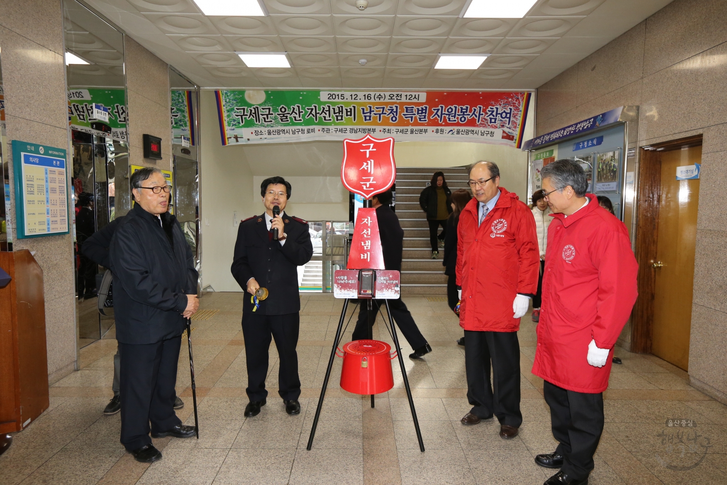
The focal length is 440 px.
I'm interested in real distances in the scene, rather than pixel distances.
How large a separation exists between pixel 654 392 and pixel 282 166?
7.55 m

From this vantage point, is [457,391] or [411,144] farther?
[411,144]

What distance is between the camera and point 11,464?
2430mm

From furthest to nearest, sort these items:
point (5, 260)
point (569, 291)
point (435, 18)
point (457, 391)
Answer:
point (435, 18) → point (457, 391) → point (5, 260) → point (569, 291)

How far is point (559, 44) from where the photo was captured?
194 inches

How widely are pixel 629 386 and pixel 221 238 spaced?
6567mm

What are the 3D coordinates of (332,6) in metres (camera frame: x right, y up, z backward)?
(-0.28, 2.18, -4.09)

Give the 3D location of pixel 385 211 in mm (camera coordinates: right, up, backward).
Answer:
(193, 280, -3941)

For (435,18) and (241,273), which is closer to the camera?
(241,273)

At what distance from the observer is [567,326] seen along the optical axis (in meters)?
2.14

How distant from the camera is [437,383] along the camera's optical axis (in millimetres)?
3635

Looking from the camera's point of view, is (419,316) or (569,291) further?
(419,316)

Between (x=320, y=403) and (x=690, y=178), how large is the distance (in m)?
3.64

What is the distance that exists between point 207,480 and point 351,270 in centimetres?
135

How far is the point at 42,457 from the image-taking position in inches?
98.4

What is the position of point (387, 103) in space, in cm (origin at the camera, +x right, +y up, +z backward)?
(36, 210, -666)

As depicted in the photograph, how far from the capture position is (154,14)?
4.28 meters

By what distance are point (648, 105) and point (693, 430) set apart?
9.49 ft

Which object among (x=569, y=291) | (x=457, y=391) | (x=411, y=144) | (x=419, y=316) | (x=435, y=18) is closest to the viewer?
(x=569, y=291)

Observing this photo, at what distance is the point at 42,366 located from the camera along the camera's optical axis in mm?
2975

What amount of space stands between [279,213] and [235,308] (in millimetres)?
3702

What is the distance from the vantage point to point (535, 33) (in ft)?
15.3

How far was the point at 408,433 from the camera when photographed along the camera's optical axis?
9.27 ft
